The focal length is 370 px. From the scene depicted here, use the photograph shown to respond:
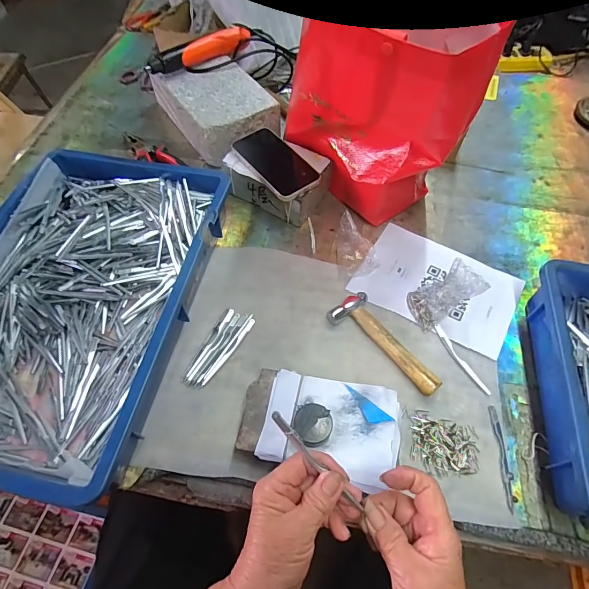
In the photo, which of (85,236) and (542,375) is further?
(85,236)

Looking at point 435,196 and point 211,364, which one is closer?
point 211,364

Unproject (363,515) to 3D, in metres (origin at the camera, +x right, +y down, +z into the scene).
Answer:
(0.055, 0.175, 0.290)

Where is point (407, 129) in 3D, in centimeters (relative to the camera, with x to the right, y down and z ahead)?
(13.3, -19.5, 43.3)

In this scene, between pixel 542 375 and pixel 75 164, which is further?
pixel 75 164

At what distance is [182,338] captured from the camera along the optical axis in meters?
0.470

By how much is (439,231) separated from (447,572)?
17.70 inches

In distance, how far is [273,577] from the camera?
0.817 feet

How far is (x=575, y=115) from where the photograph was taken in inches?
27.94

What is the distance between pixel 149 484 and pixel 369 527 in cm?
24.3

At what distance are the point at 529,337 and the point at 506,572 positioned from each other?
0.622 metres

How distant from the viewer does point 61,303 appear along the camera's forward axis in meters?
0.465

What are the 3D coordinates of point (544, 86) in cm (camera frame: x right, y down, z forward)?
(51.7, -43.0, 76.0)

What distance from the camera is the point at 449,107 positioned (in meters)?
0.404

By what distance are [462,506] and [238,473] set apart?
0.230m

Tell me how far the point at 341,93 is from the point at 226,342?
0.331 metres

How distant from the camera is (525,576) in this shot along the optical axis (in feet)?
2.516

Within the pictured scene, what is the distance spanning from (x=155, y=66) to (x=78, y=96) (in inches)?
9.30

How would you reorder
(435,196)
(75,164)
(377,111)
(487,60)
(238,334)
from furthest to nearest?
(435,196), (75,164), (238,334), (377,111), (487,60)

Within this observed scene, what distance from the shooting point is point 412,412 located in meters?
0.428

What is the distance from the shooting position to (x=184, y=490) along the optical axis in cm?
39.6

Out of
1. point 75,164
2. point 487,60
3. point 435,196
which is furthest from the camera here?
point 435,196

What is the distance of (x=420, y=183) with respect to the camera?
571 mm
